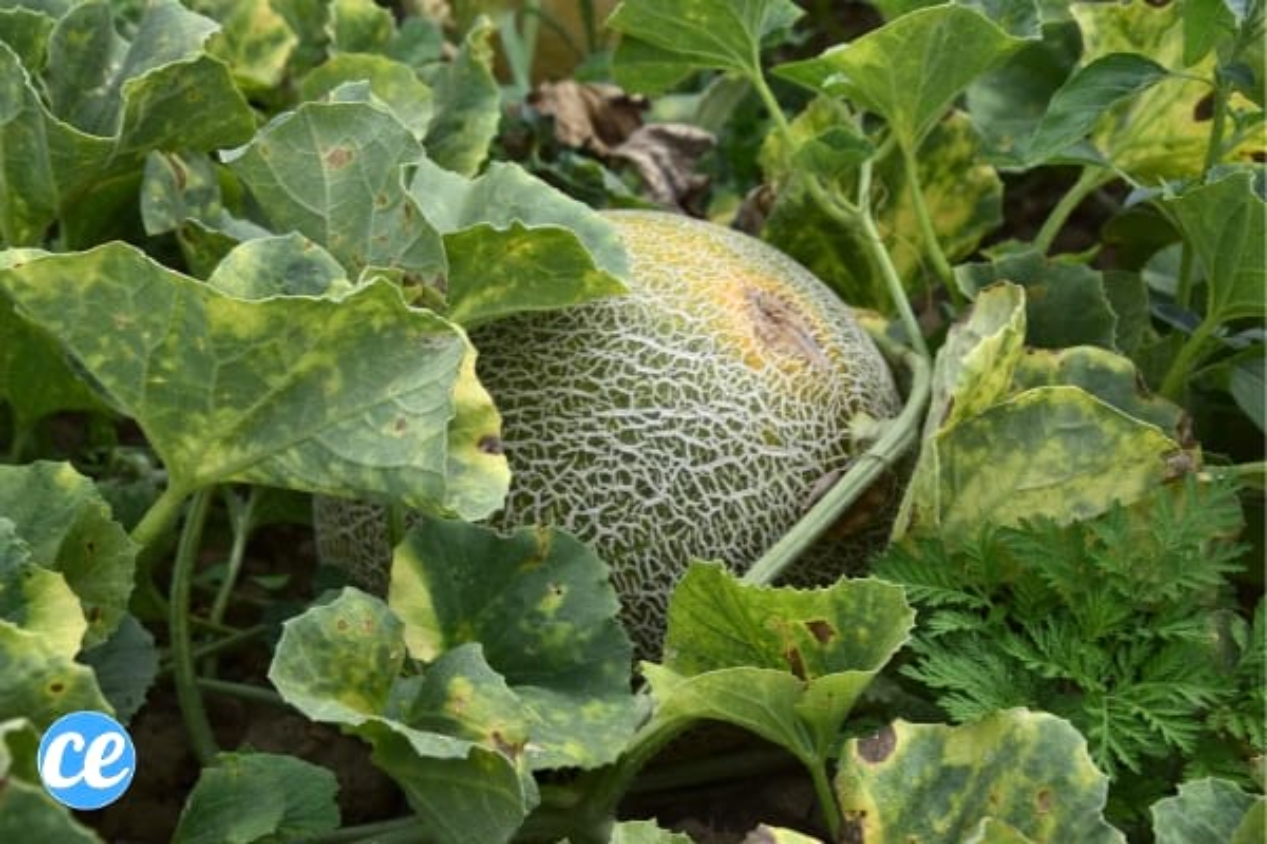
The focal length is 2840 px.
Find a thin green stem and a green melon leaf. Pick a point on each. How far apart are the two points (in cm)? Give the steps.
Thin green stem: at (182, 631), depth: about 84.1 cm
Green melon leaf: at (776, 655), depth: about 78.9 cm
Offset in the image plane: about 17.3 cm
Depth offset = 84.1 - 78.9 = 5.2 cm
Straight-line distance = sqrt(offset in the image plane^2 + depth offset^2) = sqrt(17.3^2 + 5.2^2) = 18.1 cm
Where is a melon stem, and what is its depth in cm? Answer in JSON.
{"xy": [854, 475], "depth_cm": 87.3}
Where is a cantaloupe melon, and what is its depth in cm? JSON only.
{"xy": [668, 410], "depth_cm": 86.6}
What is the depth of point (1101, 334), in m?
0.913
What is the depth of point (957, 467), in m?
0.844
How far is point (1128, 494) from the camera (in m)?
0.846
